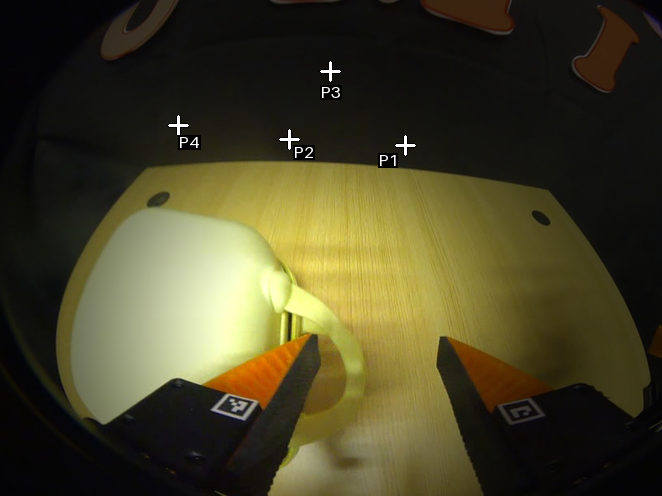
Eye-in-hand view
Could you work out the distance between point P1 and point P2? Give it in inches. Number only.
9
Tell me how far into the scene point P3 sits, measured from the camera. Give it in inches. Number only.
13
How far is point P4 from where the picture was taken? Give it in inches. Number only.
16
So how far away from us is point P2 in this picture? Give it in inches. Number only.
18
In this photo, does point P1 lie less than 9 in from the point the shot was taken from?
No
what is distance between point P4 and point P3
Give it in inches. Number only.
13
